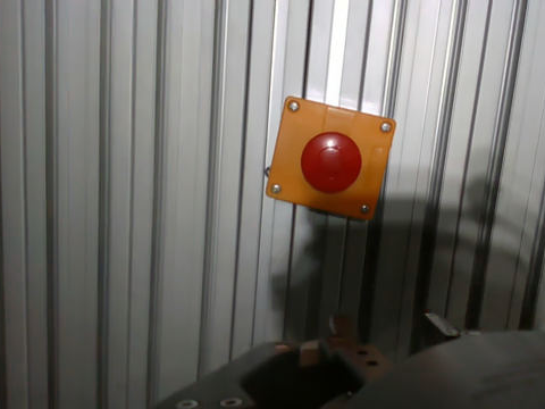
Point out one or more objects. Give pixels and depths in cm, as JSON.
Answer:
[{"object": "button", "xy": [329, 161], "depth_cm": 33.2}]

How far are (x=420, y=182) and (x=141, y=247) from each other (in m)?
0.24

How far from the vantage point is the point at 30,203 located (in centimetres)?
44.3

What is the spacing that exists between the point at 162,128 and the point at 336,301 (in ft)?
0.67

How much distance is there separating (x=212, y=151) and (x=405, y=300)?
203mm

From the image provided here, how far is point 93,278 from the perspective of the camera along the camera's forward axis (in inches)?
17.70

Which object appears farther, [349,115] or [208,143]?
[208,143]

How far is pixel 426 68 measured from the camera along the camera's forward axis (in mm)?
394

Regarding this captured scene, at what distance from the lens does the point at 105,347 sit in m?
0.46

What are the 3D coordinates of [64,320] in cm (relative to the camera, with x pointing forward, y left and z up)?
(45.9, 18.1, -10.1)

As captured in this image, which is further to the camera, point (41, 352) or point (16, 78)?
point (41, 352)

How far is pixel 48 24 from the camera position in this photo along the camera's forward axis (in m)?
0.41

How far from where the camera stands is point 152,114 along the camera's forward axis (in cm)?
42.0

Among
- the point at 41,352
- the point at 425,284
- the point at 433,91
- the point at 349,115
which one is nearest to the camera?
the point at 349,115

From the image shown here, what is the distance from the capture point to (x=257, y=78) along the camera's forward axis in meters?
0.41

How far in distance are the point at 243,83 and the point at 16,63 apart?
182mm

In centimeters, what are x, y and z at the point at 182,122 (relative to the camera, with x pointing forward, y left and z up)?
(41.9, 7.3, 6.6)

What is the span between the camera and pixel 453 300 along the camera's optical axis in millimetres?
424
